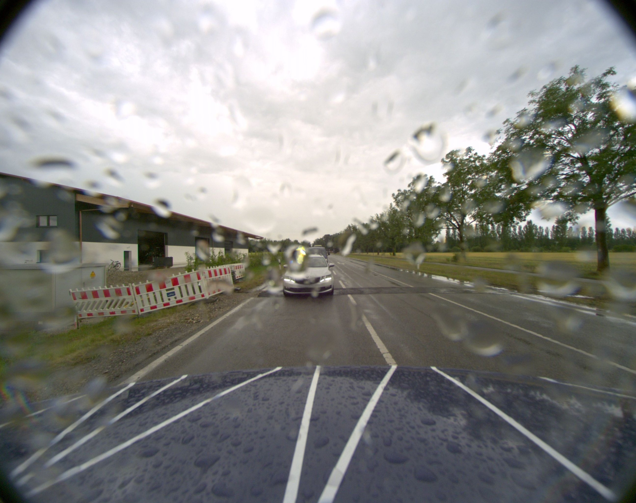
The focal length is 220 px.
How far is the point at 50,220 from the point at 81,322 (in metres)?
22.6

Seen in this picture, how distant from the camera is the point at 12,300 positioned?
24.8 feet

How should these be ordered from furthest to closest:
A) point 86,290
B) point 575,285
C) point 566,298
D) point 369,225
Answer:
1. point 369,225
2. point 575,285
3. point 86,290
4. point 566,298

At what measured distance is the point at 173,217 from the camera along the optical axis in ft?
108

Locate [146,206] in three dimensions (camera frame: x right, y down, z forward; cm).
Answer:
(-1870, -514, 2412)

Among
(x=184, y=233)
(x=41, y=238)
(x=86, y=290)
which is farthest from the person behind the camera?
(x=184, y=233)

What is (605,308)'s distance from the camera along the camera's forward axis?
6.43 metres

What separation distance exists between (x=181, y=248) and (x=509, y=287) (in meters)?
43.4

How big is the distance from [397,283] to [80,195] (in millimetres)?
30426

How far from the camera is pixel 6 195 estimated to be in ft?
71.3

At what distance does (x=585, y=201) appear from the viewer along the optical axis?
11.5 m

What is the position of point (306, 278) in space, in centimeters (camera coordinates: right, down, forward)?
(-43, 78, 719)

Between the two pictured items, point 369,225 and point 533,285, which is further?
point 369,225

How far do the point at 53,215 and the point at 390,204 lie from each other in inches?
2136

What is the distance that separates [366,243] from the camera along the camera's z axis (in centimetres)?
7984

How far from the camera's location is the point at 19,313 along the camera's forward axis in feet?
24.8

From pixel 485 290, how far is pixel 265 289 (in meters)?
9.43

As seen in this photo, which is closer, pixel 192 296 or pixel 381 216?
pixel 192 296

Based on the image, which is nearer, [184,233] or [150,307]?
[150,307]

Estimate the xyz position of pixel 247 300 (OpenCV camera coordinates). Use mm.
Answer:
(-2551, 1636, 7907)

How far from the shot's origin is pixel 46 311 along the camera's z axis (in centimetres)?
756

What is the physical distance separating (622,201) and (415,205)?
1402 cm

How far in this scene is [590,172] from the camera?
12150 millimetres
